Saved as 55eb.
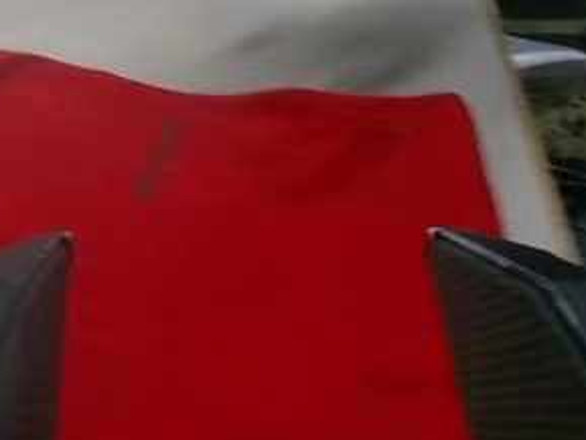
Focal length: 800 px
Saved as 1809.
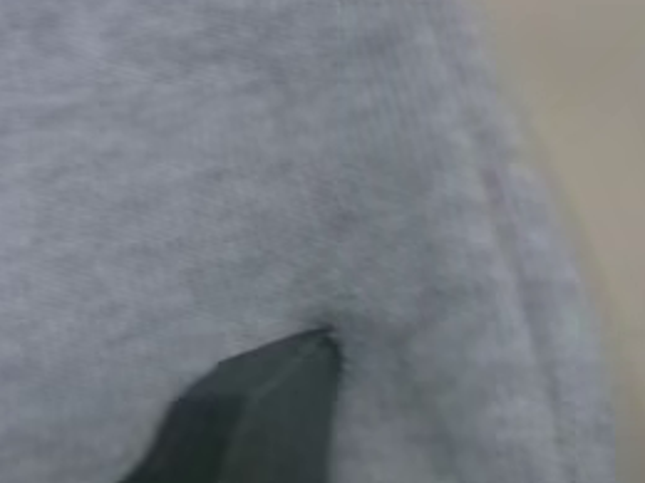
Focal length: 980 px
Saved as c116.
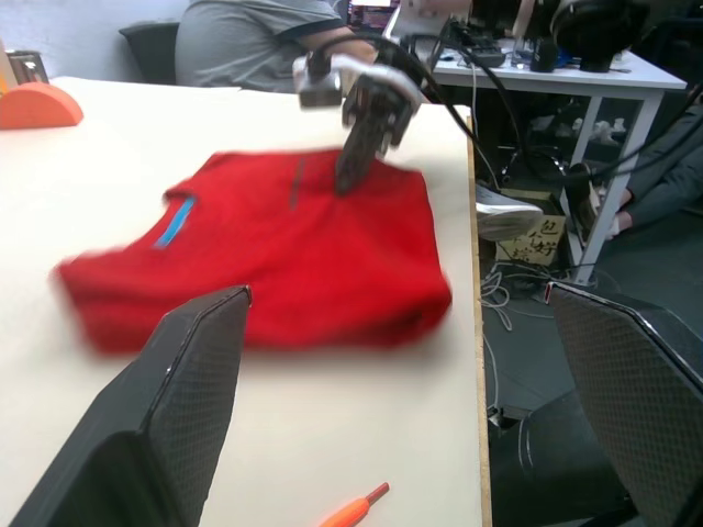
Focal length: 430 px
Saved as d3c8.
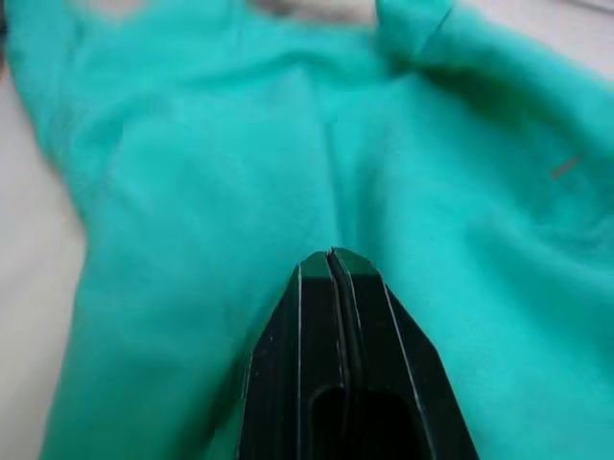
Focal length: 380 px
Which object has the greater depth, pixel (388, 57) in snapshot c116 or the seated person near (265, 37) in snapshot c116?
seated person near (265, 37) in snapshot c116
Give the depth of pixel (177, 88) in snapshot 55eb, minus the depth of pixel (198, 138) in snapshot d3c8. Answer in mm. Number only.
244
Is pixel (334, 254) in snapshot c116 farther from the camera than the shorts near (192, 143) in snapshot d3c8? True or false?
True.
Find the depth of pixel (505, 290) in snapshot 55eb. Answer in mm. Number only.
82
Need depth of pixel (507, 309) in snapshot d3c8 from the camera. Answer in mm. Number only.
96
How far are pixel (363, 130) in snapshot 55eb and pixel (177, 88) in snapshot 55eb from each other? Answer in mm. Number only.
92
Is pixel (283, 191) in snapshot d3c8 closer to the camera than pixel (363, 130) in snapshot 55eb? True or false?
True.
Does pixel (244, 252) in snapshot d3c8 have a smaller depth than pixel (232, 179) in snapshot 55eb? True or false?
True.
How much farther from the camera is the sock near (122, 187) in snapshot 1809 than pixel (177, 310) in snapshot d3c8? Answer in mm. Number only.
20
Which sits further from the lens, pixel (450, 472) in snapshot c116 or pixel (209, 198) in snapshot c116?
pixel (209, 198) in snapshot c116
